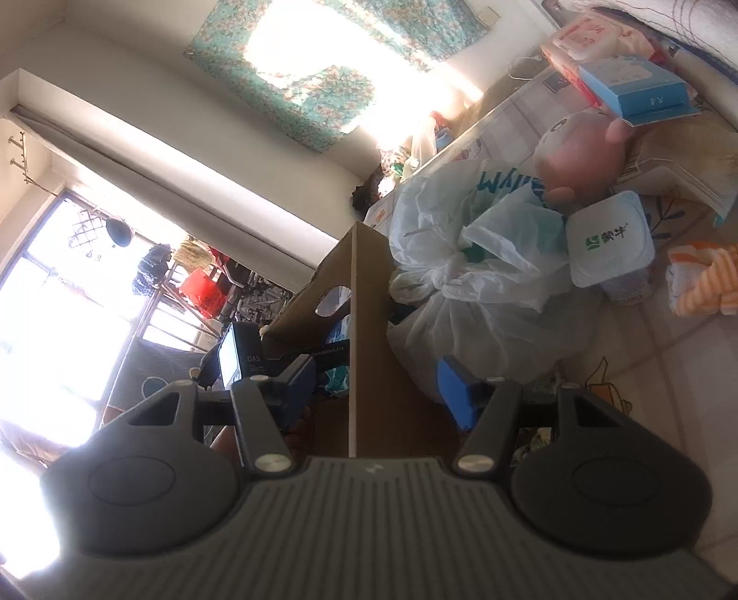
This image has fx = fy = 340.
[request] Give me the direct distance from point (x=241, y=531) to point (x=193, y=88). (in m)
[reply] about 2.196 metres
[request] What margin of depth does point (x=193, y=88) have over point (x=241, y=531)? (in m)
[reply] about 1.551 metres
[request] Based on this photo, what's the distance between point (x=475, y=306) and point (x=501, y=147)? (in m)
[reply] about 0.312 metres
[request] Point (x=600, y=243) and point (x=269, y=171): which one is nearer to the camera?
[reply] point (x=600, y=243)
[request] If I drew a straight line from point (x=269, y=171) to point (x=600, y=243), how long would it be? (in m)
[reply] about 1.751 metres
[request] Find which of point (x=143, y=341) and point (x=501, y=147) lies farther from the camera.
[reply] point (x=143, y=341)
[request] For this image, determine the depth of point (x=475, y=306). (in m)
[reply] about 0.263 metres
